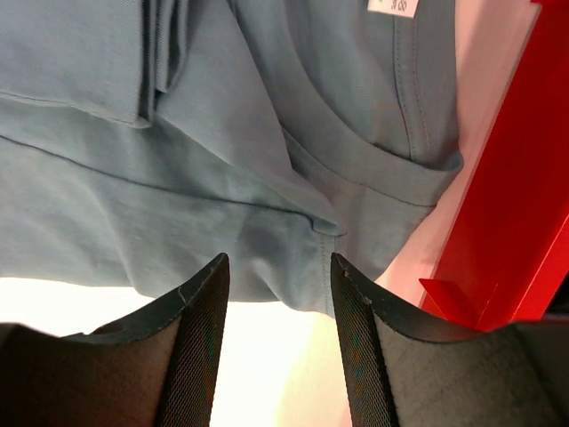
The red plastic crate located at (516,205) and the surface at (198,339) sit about 13.7 centimetres from each other.
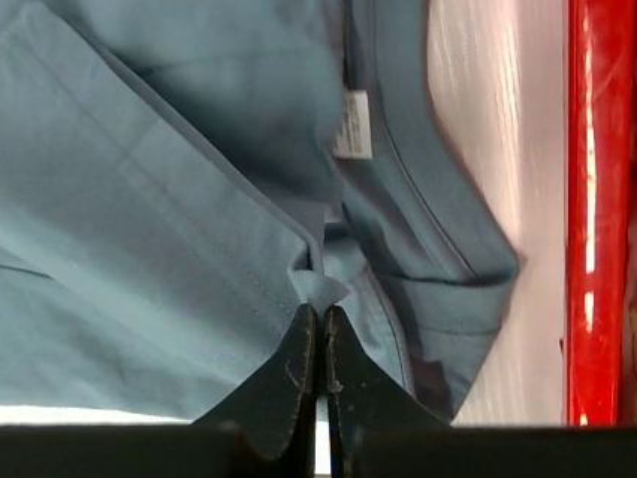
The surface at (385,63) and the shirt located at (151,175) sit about 9.5 centimetres from each other.
